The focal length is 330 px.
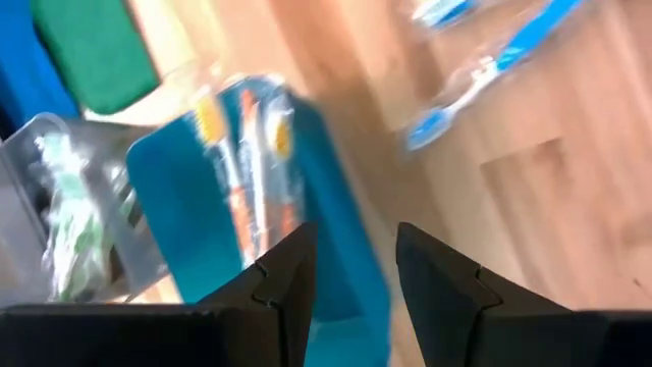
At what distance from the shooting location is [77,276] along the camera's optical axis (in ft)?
0.931

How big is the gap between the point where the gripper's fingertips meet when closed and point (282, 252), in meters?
0.034

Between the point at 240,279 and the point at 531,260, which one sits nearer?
the point at 240,279

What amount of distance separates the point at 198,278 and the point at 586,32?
11.02 inches

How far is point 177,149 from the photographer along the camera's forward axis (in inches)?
8.40

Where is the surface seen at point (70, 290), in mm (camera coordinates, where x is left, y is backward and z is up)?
(229, -289, -92)

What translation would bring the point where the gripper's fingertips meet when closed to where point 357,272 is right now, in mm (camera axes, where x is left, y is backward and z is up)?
(-11, -133, -44)

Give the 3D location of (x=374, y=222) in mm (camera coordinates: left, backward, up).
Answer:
(-33, -235, -26)

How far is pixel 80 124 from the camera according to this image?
0.218m

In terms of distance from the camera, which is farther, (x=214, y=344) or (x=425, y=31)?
(x=425, y=31)

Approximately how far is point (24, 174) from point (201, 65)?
24.1cm

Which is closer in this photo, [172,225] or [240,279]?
[240,279]

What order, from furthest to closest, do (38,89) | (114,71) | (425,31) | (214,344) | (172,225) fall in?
(38,89) > (114,71) > (172,225) > (425,31) > (214,344)

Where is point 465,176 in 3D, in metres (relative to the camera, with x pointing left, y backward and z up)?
(-0.087, -0.209, 0.006)

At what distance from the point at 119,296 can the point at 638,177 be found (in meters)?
0.404

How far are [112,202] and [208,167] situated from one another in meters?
0.063

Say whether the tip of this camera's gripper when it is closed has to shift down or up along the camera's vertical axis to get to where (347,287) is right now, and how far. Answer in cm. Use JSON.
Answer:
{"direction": "down", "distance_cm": 5.7}

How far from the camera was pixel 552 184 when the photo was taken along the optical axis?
0.193 meters

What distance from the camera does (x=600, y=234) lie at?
0.623ft

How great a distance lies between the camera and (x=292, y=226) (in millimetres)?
210

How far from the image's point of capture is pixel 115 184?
0.216 m

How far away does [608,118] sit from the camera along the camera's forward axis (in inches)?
7.06

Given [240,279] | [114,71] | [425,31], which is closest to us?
[240,279]

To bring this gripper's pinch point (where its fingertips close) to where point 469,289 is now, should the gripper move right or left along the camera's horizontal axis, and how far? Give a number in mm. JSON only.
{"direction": "right", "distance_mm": 18}

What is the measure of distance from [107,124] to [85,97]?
0.097 metres

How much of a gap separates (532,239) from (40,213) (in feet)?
1.464

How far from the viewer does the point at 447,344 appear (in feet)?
0.231
